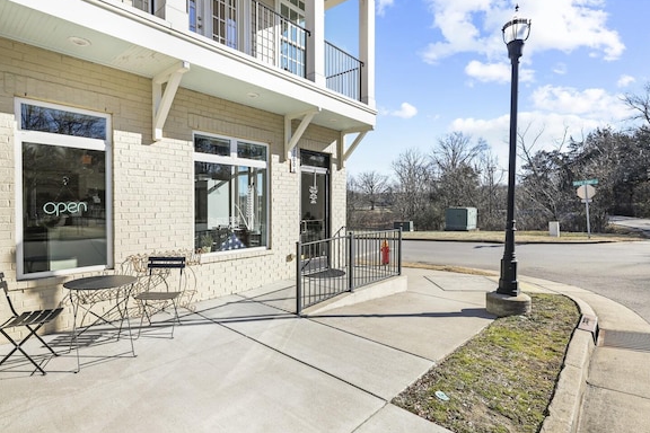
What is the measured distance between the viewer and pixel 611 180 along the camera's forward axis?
88.2 ft

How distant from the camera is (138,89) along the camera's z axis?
16.4ft

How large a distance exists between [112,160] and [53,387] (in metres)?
2.92

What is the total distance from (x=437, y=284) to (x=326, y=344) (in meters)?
4.32

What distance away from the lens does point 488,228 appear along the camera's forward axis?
85.9ft

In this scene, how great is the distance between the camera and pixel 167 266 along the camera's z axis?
4.76m

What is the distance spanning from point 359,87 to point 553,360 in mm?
6472

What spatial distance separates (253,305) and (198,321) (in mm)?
993

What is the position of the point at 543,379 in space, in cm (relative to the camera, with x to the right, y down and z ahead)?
(210, 157, 342)

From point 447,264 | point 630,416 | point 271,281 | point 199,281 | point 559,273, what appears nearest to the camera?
point 630,416

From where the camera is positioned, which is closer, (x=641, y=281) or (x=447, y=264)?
(x=641, y=281)

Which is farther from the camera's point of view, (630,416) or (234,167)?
(234,167)

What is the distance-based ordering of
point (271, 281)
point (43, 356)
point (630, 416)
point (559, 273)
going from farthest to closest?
point (559, 273), point (271, 281), point (43, 356), point (630, 416)

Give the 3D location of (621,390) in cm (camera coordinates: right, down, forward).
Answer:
(291, 172, 351)

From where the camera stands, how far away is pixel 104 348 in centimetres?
384

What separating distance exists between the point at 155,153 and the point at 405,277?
5.09 meters

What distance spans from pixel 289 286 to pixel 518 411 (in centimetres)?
445

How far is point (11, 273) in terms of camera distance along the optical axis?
3942 mm

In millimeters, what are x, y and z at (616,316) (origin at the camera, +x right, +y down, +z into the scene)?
(4745, 1626, 5797)

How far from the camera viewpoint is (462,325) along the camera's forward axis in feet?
16.1

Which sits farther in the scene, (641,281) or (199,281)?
(641,281)

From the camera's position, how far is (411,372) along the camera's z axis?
3.40m

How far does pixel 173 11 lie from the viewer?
176 inches
